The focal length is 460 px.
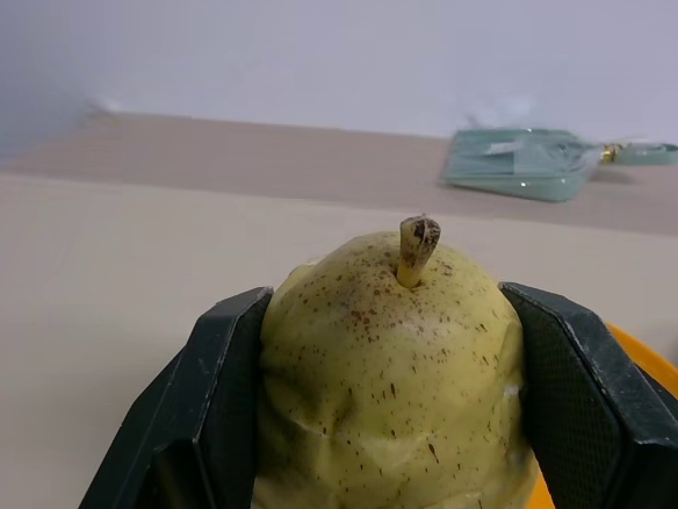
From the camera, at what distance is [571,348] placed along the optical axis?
0.070m

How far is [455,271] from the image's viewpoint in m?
0.084

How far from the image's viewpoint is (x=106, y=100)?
0.542 meters

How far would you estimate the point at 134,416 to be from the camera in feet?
0.208

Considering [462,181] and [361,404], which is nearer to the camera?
[361,404]

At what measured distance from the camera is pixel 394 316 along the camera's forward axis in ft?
0.242

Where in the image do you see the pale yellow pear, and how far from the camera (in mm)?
(384, 387), 70 mm

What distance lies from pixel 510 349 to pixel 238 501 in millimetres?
52

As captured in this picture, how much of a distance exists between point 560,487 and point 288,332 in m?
0.051

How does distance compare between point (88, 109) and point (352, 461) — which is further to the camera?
point (88, 109)

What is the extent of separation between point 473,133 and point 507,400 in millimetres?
470

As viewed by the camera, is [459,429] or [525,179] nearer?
[459,429]

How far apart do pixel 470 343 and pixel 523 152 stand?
1.347ft

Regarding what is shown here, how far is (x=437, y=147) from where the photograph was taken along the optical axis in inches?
19.76

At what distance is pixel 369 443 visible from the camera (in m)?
0.069

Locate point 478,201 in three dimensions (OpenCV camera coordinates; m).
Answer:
(0.120, -0.045, 0.392)

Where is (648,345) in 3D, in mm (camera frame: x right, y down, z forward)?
(166, 49, 241)

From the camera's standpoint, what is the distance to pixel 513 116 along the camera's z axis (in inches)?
19.99
